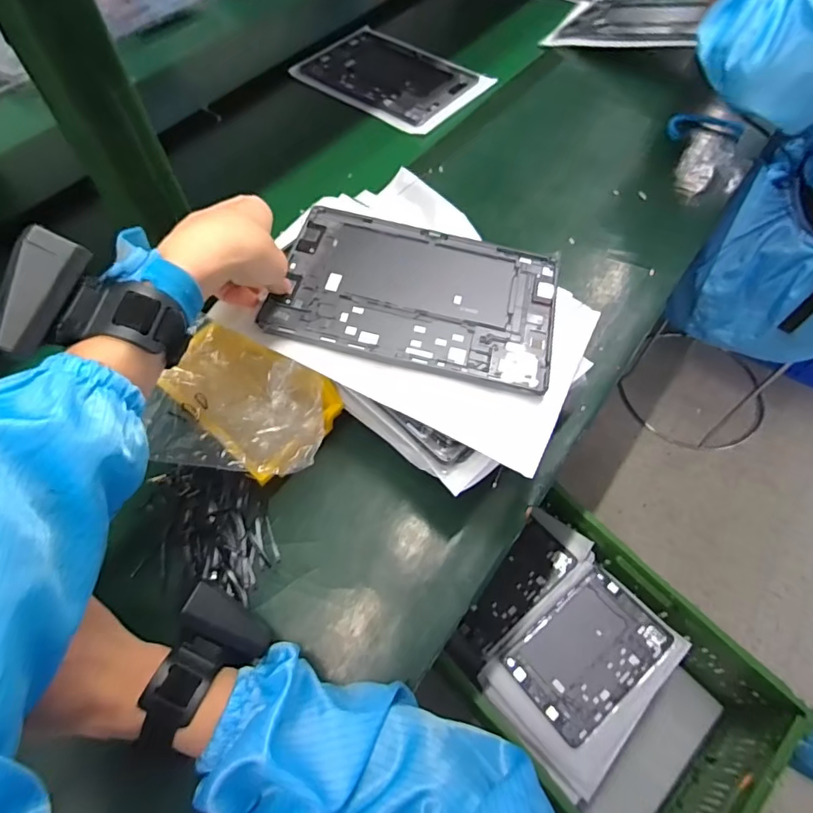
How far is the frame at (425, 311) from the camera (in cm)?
46.5
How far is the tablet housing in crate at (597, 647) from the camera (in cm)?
86.9
